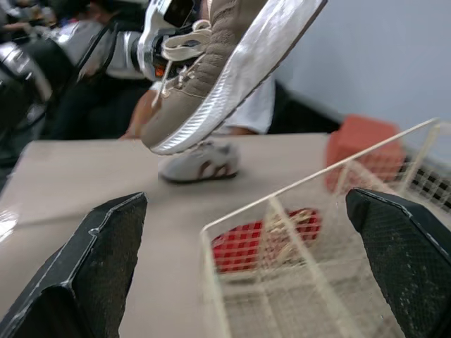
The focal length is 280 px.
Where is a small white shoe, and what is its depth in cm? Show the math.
Position in the image: (212, 162)
Endpoints: (163, 166), (239, 158)
Apparent size = √((239 - 163)² + (166 - 158)²) = 76 px
Actual size ≈ 13.7 cm
Distance from the camera = focal length · actual size / apparent size = 280 · 13.7 / 76 = 50.5 cm
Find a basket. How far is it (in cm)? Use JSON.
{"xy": [312, 225], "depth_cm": 32.7}
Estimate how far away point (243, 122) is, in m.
0.891
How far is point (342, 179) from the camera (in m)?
0.259
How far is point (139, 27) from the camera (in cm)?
34.7
